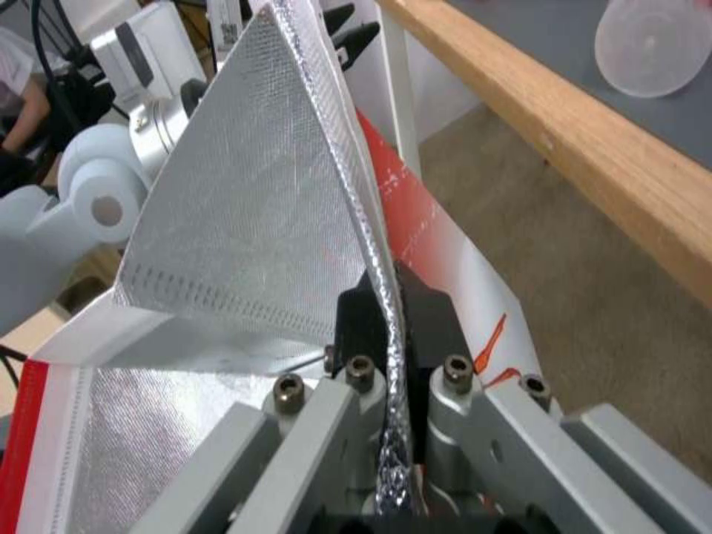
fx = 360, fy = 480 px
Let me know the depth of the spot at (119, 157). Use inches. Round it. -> about 12 inches
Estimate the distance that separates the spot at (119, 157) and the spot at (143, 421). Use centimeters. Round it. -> about 21 centimeters
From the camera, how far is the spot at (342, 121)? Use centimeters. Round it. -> about 11 centimeters
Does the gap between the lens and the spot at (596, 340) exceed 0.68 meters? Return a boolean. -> true
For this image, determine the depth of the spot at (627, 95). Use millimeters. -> about 222 millimeters
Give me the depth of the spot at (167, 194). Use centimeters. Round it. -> about 15 centimeters
